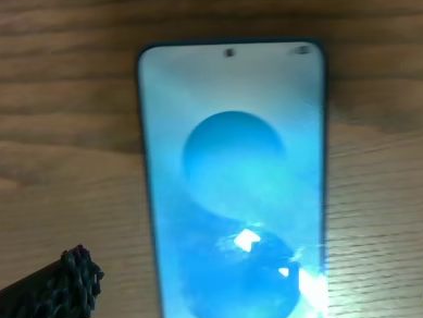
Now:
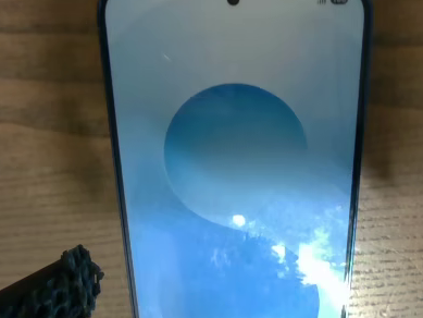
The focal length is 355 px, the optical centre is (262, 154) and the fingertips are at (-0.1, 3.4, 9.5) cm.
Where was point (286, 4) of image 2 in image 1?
[266, 55]
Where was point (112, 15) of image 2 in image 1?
[145, 67]
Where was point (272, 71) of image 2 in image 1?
[258, 100]
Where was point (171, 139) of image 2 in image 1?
[187, 153]
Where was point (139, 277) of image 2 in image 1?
[165, 261]
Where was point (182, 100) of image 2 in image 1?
[195, 124]
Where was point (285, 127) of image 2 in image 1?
[269, 143]
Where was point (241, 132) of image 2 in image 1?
[238, 146]
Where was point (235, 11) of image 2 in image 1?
[231, 61]
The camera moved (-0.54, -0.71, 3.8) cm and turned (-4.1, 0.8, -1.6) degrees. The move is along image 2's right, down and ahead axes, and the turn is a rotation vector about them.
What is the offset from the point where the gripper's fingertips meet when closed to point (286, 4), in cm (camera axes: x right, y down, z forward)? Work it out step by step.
Same point in image 1: (266, 55)
Lens distortion: small
With the camera's turn undone = (266, 55) rotated by (4.1, -0.8, 1.6) degrees = (264, 27)
Disparity in y = 27 - 4 = 23 px
Pixels from centre = 27 - 154 = -127 px
Depth = (focal length · move down - pixels from centre · move ahead) / disparity = (355 · (-0.71) - (-127) · 3.8) / 23 = (-252.05 - (-482.6)) / 23 = 230.55 / 23 = 10.0 cm
Right of the camera = (x - centre x) · depth / focal length = (286 - 262) · 10.0 / 355 = 0.7 cm
Down from the camera = (y - centre y) · depth / focal length = (4 - 154) · 10.0 / 355 = -4.2 cm
Offset = (right, down, depth) - fingertips = (0.7, -4.2, 10.0) - (-0.1, 3.4, 9.5) = (0.8, -7.6, 0.5) cm
Between the fingers? no
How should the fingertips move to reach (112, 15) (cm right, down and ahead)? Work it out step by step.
Same point in image 1: (145, 67)
Lens distortion: small
With the camera's turn undone = (145, 67) rotated by (4.1, -0.8, 1.6) degrees = (140, 36)
Disparity in x = 140 - 112 = 28 px
Pixels from centre = 140 - 262 = -122 px
Depth = (focal length · move right - pixels from centre · move ahead) / disparity = (355 · (-0.54) - (-122) · 3.8) / 28 = (-191.7 - (-463.6)) / 28 = 271.9 / 28 = 9.7 cm
Right of the camera = (x - centre x) · depth / focal length = (112 - 262) · 9.7 / 355 = -4.1 cm
Down from the camera = (y - centre y) · depth / focal length = (15 - 154) · 9.7 / 355 = -3.8 cm
Offset = (right, down, depth) - fingertips = (-4.1, -3.8, 9.7) - (-0.1, 3.4, 9.5) = (-4.0, -7.2, 0.2) cm
Between the fingers? no
